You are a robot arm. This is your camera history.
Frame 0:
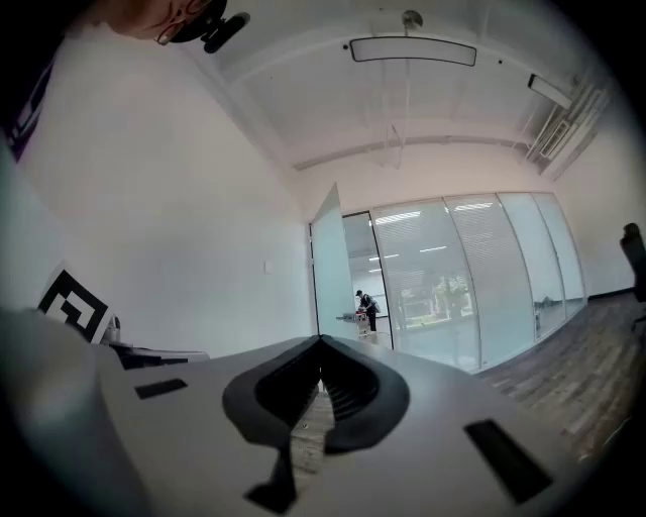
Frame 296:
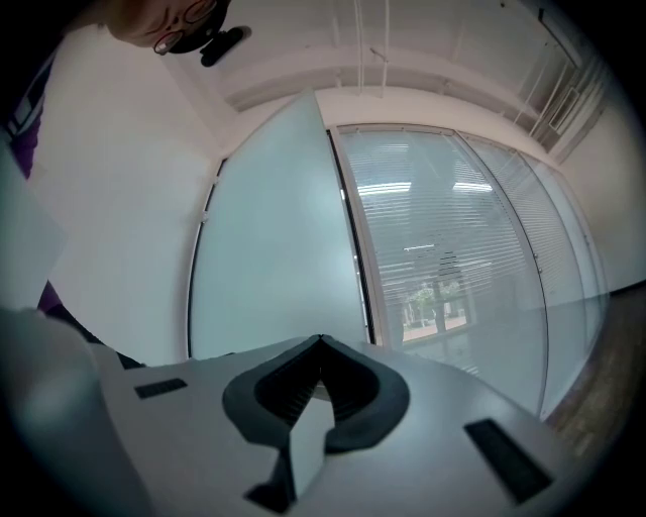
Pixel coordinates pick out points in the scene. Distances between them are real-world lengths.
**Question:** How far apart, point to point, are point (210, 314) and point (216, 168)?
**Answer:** 3.5 feet

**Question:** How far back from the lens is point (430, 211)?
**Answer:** 2.1 feet

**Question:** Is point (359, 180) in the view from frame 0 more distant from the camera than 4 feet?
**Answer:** Yes

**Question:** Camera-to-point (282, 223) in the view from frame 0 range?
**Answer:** 4.9 feet

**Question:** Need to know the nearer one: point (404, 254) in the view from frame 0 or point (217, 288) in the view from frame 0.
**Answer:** Point (217, 288) in the view from frame 0

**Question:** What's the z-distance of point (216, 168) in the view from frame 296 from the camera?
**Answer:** 3.1 feet

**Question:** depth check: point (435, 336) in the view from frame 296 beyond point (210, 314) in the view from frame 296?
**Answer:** No

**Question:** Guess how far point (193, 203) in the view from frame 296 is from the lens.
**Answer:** 2.6 feet

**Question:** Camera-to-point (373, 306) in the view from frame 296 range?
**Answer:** 1.7 feet

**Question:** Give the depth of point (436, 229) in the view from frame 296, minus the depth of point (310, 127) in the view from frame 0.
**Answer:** -3.7 feet

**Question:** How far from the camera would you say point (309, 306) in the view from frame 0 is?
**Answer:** 6.1 feet

